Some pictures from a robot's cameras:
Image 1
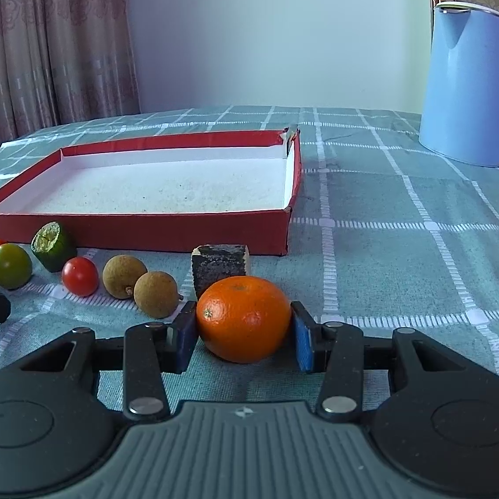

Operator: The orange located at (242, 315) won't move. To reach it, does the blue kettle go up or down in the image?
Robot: down
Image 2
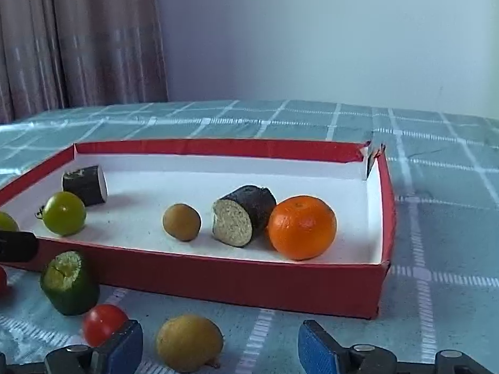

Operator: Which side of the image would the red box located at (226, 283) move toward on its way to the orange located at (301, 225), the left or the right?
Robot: right
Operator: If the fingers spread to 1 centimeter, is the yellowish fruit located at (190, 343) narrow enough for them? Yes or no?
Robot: No.
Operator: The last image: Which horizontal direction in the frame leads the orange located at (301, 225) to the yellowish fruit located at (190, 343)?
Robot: left
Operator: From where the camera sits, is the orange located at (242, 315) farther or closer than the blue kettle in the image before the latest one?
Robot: closer
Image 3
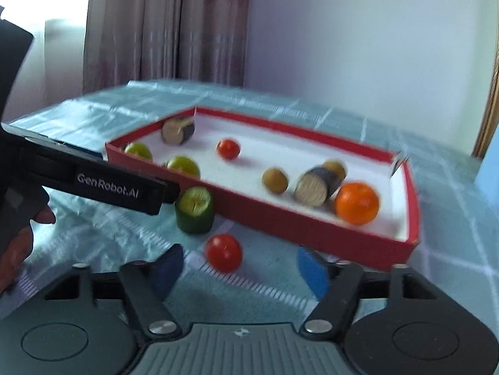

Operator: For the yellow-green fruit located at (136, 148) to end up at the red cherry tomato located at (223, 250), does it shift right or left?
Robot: right
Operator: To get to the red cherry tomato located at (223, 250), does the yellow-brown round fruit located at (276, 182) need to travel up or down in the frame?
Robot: down
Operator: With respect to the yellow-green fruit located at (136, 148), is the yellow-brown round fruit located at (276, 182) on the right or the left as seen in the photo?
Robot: right
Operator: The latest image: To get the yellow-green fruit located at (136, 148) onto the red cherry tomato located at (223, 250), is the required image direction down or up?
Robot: down
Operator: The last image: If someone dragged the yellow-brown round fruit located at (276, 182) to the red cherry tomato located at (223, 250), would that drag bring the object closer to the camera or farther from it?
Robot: closer
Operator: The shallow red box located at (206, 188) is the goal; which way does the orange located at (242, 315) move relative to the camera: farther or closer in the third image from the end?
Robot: farther
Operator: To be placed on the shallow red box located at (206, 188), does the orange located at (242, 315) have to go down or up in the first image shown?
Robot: up
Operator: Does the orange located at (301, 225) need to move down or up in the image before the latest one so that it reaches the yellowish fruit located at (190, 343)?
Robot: down
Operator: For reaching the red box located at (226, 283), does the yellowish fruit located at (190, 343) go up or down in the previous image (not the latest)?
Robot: up
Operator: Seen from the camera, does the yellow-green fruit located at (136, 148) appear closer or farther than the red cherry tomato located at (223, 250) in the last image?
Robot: farther
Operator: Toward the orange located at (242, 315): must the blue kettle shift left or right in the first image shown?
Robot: left
